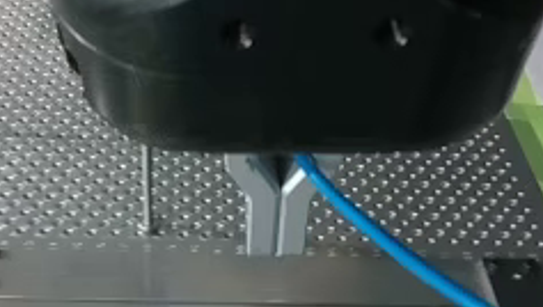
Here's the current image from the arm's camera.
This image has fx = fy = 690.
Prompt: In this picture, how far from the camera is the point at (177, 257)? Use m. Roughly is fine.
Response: 0.59

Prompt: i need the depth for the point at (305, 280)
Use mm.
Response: 586

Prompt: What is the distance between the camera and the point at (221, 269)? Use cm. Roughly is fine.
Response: 58

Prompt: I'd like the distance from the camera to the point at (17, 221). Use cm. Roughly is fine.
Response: 59

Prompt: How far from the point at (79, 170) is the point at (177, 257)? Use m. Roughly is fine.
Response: 0.14

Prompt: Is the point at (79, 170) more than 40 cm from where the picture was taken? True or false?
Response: True

